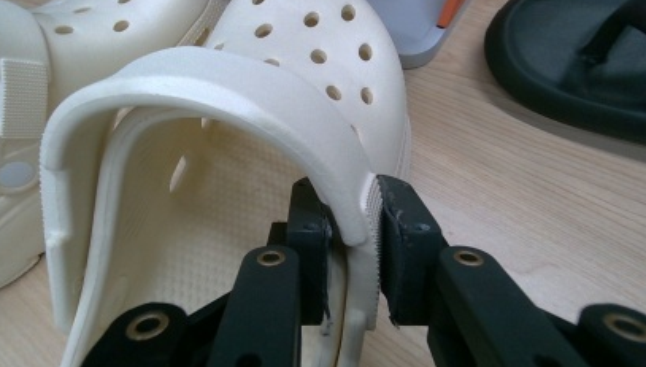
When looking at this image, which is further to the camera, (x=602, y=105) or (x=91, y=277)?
(x=602, y=105)

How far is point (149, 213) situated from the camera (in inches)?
4.94

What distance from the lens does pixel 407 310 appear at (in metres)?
0.08

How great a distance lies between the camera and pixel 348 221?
0.08 m

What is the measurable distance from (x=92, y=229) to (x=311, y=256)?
6.7 centimetres

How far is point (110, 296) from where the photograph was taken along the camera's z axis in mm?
111

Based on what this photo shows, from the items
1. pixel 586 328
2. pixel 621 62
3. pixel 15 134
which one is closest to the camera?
pixel 586 328

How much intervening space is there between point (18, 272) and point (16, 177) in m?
0.07

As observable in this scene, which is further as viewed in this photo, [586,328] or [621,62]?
[621,62]

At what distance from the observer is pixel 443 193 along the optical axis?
0.631 feet

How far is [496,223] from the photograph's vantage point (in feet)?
0.60

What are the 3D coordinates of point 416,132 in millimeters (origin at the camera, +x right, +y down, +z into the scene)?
(57, -31, 209)

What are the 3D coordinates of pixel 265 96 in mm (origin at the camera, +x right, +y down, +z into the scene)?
(-12, -18, 72)

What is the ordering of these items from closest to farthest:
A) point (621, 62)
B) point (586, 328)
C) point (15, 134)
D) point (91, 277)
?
point (586, 328)
point (91, 277)
point (15, 134)
point (621, 62)

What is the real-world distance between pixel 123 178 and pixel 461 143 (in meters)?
0.17

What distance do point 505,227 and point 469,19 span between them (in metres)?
0.15

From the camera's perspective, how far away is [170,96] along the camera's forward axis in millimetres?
70

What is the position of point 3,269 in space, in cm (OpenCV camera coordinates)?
(-18.6, 5.0, 19.9)

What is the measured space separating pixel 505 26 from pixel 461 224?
120 millimetres

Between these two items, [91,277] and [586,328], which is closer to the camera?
[586,328]

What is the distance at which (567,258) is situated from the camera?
17.1 centimetres

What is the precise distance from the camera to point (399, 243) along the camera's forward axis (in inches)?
2.98
